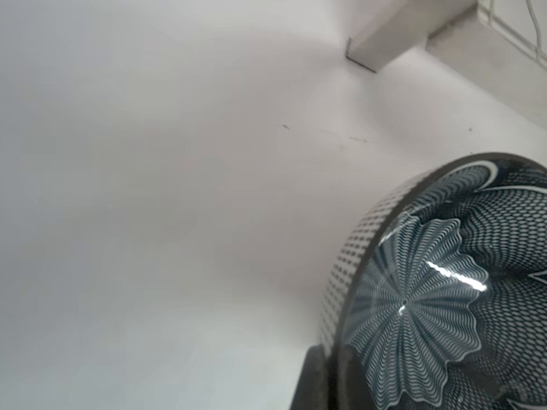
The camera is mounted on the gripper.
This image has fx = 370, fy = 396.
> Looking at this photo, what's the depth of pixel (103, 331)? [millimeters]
152 mm
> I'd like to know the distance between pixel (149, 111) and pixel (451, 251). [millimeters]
137 mm
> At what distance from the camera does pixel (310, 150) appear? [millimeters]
176 mm
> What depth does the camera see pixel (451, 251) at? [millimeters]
153 mm
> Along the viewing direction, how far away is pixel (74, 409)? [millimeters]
150 mm
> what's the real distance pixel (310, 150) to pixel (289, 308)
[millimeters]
68 mm
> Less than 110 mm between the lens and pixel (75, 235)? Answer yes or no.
no
